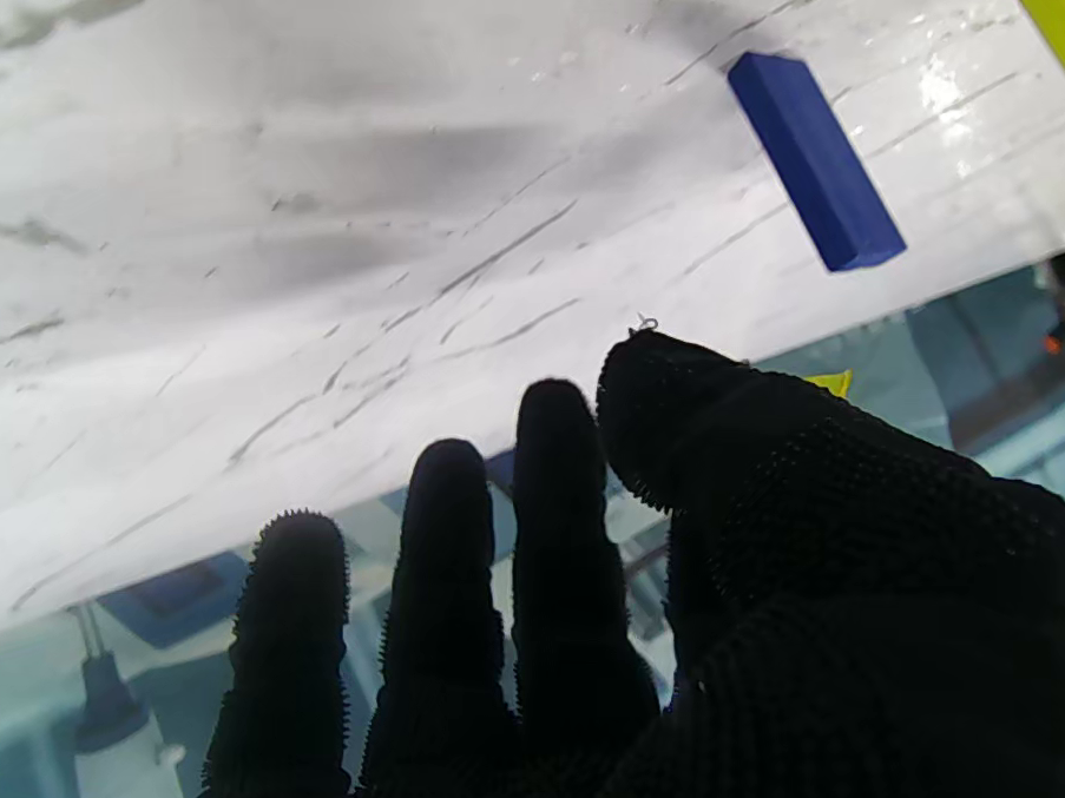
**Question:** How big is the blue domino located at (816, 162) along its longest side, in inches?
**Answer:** 1.7 in.

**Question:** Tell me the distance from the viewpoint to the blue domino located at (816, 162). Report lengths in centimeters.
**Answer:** 11.2 cm.

